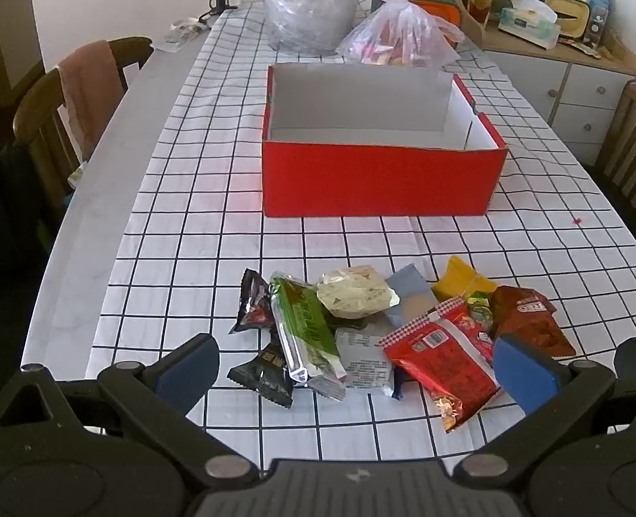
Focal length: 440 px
Between the point at (34, 96) and the point at (297, 297), the one that lies farther from the camera is the point at (34, 96).
The 3D distance between the point at (570, 0) and the point at (383, 326) comes to 1.211 metres.
The distance from the camera to the point at (585, 205) is 0.555 metres.
The point at (383, 326) sits 0.393 metres from the camera.
The distance of the point at (585, 205) from the point at (557, 187) is about 0.053 metres.
Along the camera's viewing axis, the point at (608, 396) is 0.076 metres out.
